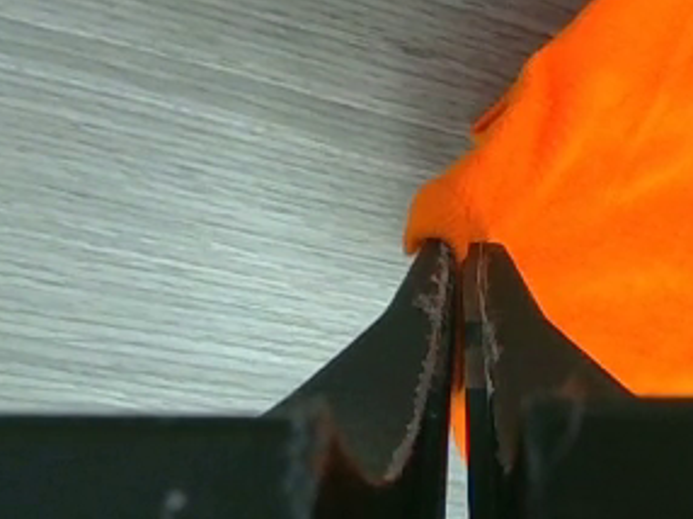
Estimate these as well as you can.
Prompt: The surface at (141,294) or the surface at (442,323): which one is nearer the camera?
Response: The surface at (442,323).

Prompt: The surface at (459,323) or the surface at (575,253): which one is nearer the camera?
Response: The surface at (459,323).

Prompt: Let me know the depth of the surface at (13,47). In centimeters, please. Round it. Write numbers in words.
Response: Eighteen centimetres.

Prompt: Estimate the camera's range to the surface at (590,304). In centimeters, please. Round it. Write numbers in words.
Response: Twenty centimetres.

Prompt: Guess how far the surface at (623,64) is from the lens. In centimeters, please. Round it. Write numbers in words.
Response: Seventeen centimetres.

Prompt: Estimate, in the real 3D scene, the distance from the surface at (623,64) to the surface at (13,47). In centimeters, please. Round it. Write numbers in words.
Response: Eleven centimetres.

